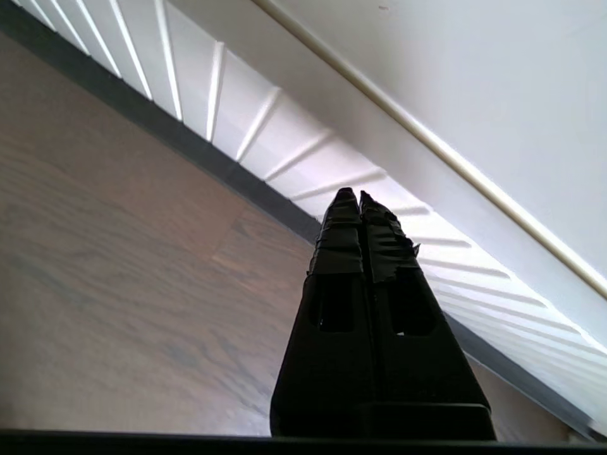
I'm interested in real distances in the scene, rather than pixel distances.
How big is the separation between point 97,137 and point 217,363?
0.322 meters

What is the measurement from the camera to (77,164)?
0.499 m

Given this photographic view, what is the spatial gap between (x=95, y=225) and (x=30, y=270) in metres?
0.088

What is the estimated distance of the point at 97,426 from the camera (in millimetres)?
506

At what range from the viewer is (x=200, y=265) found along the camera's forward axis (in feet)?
1.751

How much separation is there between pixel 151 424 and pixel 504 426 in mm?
537

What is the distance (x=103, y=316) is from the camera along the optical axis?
508 mm

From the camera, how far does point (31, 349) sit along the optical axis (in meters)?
0.490

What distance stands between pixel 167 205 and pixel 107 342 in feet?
0.607

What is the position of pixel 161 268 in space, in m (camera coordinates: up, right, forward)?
(-0.053, -0.180, 0.523)

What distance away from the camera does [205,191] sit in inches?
21.04

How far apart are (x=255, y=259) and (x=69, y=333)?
0.240m

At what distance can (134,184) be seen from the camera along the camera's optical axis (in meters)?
0.514

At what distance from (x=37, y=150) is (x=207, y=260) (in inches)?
9.25

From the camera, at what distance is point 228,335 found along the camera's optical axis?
542mm

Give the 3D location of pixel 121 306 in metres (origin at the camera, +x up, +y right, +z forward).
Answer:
(-0.099, -0.226, 0.512)

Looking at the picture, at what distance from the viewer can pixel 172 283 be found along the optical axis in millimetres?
526

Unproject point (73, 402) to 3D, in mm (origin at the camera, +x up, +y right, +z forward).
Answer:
(-212, -280, 500)
